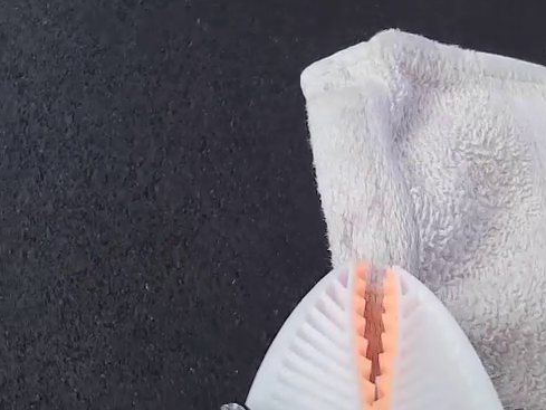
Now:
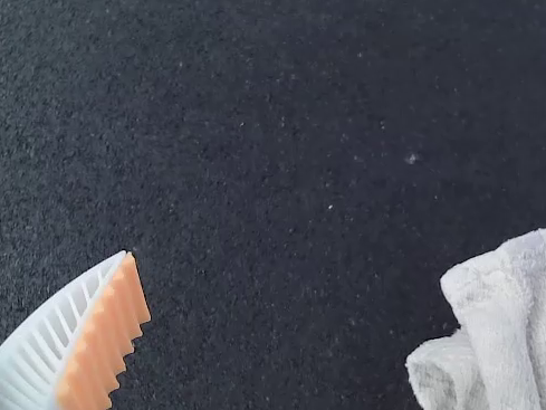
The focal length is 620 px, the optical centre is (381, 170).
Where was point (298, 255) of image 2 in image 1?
out of view
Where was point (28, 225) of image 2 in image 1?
out of view
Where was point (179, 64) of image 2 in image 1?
[144, 287]
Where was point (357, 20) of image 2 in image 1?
hidden
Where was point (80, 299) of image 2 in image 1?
on the gripper
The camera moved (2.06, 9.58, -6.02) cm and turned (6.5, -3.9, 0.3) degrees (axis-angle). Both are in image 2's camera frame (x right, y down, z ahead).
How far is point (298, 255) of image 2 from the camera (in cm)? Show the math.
Same point in image 1: out of view, so can't triangulate
Depth ≈ 21.0 cm
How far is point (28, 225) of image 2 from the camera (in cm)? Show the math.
Same point in image 1: out of view, so can't triangulate
Depth ≈ 19.5 cm
